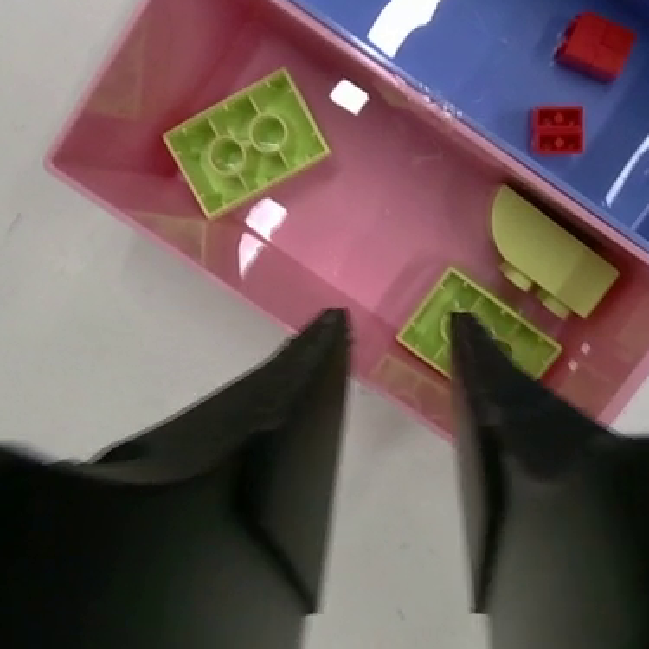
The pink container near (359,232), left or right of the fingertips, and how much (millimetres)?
Something like 16 mm left.
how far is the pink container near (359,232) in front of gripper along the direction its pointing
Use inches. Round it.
The pink container near (359,232): 3 in.
